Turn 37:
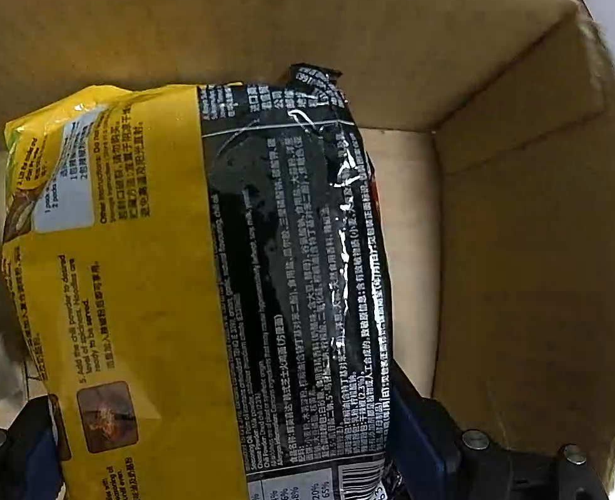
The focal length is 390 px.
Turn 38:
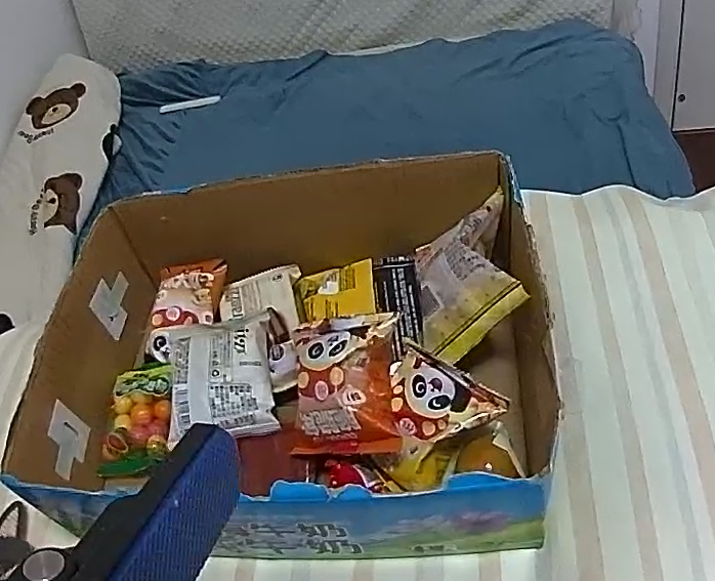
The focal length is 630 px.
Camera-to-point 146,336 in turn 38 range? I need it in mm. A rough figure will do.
520
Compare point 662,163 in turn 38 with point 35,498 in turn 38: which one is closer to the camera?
point 35,498 in turn 38
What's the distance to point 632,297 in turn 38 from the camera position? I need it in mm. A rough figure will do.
413
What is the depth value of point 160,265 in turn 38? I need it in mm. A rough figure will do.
524
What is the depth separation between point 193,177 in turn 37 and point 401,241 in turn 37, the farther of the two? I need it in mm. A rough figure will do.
84
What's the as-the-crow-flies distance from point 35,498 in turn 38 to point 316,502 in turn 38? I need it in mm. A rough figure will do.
191
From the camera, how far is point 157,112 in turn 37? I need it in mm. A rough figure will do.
83
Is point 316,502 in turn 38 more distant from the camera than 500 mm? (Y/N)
N
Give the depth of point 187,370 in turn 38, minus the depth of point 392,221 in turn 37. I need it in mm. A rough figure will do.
255
